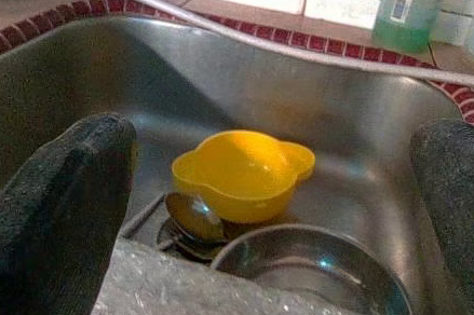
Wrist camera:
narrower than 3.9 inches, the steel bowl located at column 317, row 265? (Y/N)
Y
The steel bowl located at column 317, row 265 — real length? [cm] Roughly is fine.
close to 15 centimetres
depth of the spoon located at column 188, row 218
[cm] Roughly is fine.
Around 42 centimetres.
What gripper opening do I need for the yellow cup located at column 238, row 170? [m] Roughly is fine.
About 0.11 metres across.
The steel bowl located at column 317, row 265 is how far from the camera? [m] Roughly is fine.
Depth: 0.39 metres.
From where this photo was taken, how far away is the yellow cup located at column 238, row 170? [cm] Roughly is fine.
Roughly 44 centimetres.
